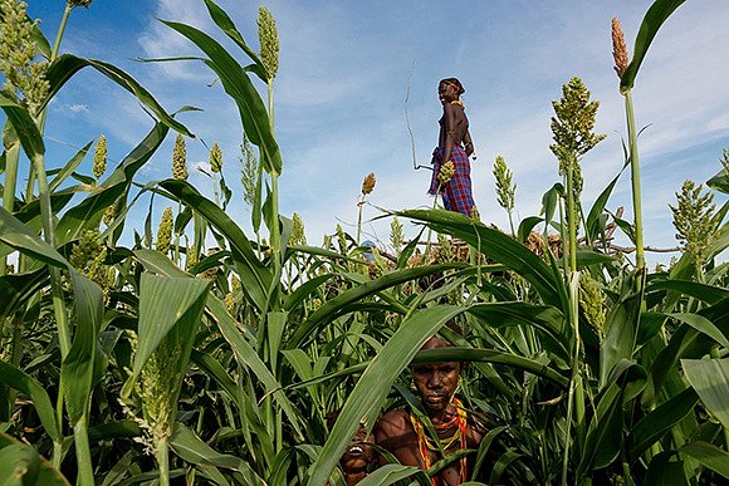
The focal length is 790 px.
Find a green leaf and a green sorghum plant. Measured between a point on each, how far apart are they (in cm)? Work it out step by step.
Green leaf: pixel (358, 295), depth ≈ 248.2 cm
Green sorghum plant: pixel (631, 146), depth ≈ 234.2 cm
Difference across the image ≈ 93.0 cm
Depth difference = 248.2 − 234.2 = 14.0 cm
Total distance = √(difference across the image² + depth difference²) = √(93.0² + 14.0²) = 94.0 cm
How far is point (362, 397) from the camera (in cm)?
211.2
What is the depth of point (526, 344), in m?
2.96
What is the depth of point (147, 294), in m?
2.07
